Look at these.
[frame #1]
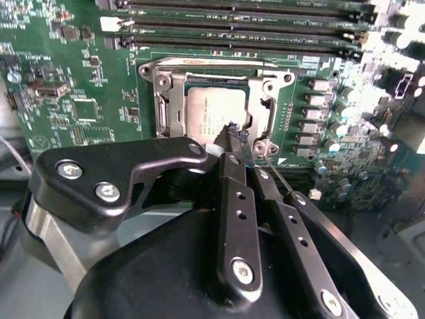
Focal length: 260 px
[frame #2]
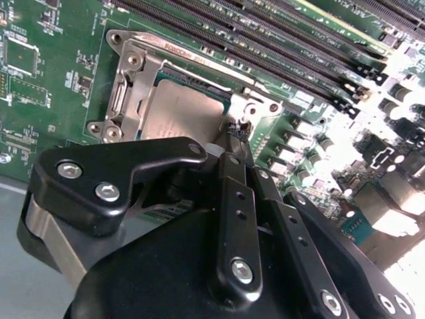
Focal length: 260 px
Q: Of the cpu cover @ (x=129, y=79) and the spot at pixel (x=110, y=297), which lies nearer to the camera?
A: spot at pixel (x=110, y=297)
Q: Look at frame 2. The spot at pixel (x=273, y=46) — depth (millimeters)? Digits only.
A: 135
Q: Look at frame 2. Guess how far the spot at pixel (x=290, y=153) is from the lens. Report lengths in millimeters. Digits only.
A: 163
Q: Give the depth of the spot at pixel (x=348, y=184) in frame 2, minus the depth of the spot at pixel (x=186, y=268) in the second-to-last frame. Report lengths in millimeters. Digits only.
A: 115
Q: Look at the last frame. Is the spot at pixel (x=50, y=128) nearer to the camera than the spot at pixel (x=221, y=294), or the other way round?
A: spot at pixel (x=221, y=294)
